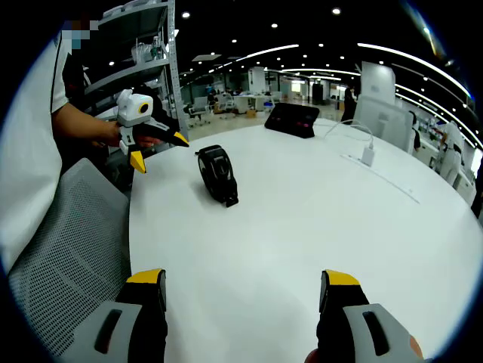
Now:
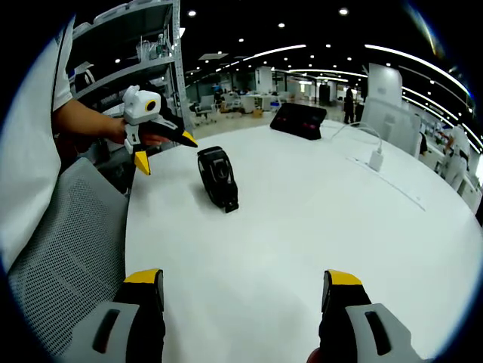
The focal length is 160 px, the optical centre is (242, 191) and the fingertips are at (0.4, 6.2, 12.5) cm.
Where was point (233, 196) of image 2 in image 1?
[233, 191]
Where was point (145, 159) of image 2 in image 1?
[140, 159]
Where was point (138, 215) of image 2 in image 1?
[139, 214]
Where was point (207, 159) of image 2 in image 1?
[207, 156]
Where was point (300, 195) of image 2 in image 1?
[297, 190]
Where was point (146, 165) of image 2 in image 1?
[141, 164]
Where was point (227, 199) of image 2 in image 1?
[227, 194]
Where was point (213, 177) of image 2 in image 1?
[214, 173]
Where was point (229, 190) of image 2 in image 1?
[229, 185]
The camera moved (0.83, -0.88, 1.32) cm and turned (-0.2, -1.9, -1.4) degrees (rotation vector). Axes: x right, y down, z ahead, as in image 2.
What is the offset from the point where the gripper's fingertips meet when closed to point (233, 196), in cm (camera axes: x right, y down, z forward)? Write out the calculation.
Match in image 1: (233, 191)
Lens distortion: small
Without the rotation = (233, 191) rotated by (0.2, 1.9, 1.4) degrees = (238, 190)
Shift in y = 190 - 196 = -6 px, too small to triangulate
Depth ≈ 26.2 cm
Right of the camera ≈ -1.6 cm
Down from the camera ≈ 0.9 cm
Offset = (right, down, depth) - fingertips = (-1.6, 0.9, 26.2) - (0.4, 6.2, 12.5) = (-2.0, -5.3, 13.7) cm
Between the fingers? no
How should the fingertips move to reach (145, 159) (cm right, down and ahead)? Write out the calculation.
Match in image 1: (140, 159)
Lens distortion: too large to triangulate
Depth ≈ 24.9 cm
Right of the camera ≈ -17.8 cm
Down from the camera ≈ -5.7 cm
Offset = (right, down, depth) - fingertips = (-17.8, -5.7, 24.9) - (0.4, 6.2, 12.5) = (-18.2, -11.9, 12.4) cm
Between the fingers? no
